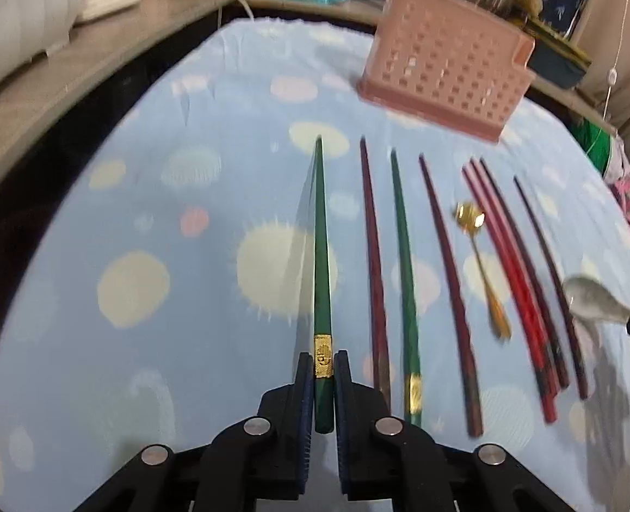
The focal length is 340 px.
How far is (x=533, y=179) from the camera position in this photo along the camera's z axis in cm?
32.4

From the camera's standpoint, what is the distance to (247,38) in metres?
0.41

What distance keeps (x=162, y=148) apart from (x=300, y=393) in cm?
23.1

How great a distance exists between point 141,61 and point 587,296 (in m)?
0.56

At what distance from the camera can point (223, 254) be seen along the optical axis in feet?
0.64

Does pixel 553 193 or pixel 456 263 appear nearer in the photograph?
pixel 456 263

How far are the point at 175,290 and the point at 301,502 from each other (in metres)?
0.13

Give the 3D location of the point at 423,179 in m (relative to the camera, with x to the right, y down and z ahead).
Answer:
(0.093, -0.066, 0.272)

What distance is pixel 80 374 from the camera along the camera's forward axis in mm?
136

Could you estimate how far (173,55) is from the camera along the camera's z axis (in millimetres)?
404

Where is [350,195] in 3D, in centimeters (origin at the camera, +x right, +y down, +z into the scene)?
(2.6, -4.5, 24.3)

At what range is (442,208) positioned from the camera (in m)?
0.26

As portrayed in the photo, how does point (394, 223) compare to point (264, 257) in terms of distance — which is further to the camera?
point (394, 223)

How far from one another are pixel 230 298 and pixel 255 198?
0.08m

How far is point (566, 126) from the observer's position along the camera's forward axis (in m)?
0.81

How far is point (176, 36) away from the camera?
0.39 m

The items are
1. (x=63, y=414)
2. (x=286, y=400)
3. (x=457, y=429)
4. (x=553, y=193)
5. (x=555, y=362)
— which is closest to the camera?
(x=286, y=400)

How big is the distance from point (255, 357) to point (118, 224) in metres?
0.13

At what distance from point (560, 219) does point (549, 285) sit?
11.3cm

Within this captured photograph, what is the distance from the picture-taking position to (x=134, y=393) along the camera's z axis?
0.453 ft

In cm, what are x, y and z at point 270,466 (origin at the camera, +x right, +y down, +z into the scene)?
(-1.0, 4.4, 6.0)

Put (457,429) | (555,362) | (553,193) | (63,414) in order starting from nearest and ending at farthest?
(63,414), (457,429), (555,362), (553,193)

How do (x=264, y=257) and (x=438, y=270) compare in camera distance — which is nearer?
(x=264, y=257)
